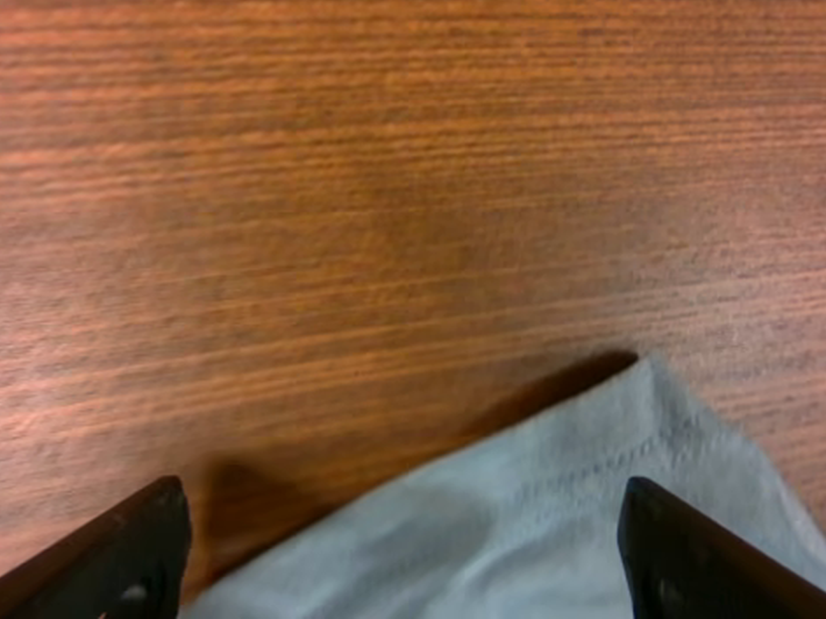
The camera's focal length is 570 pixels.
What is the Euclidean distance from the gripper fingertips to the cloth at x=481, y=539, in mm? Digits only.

33

